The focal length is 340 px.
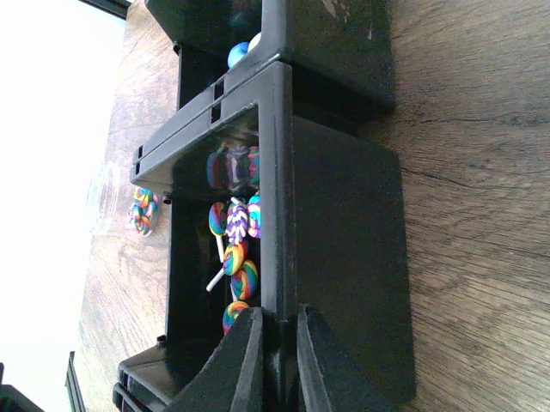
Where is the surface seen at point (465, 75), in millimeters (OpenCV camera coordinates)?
(75, -51, 130)

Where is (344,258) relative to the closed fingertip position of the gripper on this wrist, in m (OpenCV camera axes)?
(0.022, -0.017, 0.015)

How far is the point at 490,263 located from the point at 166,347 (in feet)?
0.609

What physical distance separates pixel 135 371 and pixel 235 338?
128 millimetres

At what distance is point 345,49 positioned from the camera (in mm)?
127

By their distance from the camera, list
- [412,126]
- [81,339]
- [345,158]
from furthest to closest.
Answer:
[81,339] > [412,126] > [345,158]

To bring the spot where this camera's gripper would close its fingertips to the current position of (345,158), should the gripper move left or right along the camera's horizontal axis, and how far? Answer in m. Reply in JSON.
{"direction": "right", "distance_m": 0.024}

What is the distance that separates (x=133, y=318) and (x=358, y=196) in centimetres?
37.9

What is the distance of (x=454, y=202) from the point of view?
0.128 meters

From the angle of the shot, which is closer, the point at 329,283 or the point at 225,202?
the point at 329,283

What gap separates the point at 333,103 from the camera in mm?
135

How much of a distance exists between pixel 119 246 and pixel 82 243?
0.883ft

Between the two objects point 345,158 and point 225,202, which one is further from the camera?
point 225,202

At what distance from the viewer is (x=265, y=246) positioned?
0.090 metres

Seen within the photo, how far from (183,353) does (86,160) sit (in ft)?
1.994

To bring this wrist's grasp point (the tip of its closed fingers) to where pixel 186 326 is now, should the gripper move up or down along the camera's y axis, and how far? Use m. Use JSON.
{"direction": "down", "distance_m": 0.047}

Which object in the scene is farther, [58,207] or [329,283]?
[58,207]

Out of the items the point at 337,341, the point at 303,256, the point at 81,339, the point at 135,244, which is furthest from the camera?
the point at 81,339

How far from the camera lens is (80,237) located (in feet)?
2.272

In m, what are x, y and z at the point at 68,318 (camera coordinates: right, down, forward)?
(-0.435, 0.238, 0.704)

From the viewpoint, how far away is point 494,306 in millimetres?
114

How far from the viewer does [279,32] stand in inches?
3.88

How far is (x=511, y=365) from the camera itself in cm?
10.8

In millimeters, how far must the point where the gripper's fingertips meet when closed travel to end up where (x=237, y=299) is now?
139

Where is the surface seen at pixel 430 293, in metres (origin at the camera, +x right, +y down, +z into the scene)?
(0.062, 0.035, 0.131)

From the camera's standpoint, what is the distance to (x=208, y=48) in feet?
0.864

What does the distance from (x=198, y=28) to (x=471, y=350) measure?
0.822ft
